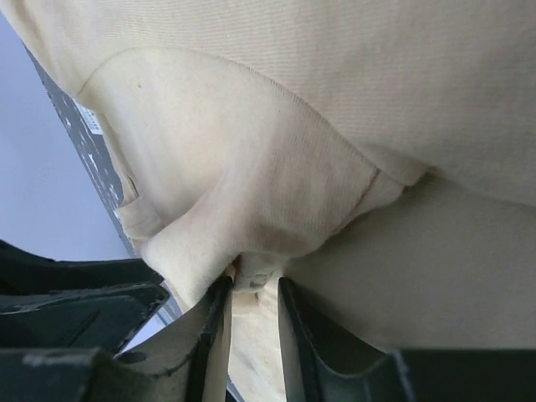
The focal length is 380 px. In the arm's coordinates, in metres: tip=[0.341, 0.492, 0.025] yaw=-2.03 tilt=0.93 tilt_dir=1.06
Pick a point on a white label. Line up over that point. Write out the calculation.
White label: at (92, 120)
Where the gripper would land: (254, 286)
Gap right in the image ~ -0.172 m
Gap up in the image ~ -0.006 m, after correcting for the viewing angle (in raw pixels, the point is above the landing spot)
Image right, in the arm's axes = (cos(yaw), sin(yaw)) = (cos(-2.03), sin(-2.03)) = (-0.443, -0.896)
Image up, in the arm's axes = (-sin(yaw), cos(yaw)) = (0.896, -0.443)
Move = gap right * image right + gap up * image up = -0.172 * (-0.443, -0.896) + (-0.006) * (0.896, -0.443) = (0.071, 0.157) m
Target = tip + move = (0.341, 0.492) + (0.071, 0.157) = (0.412, 0.649) m
Length of the move = sqrt(0.071**2 + 0.157**2) = 0.172 m
Lined up already (within 0.02 m)? 0.172 >= 0.02, so no
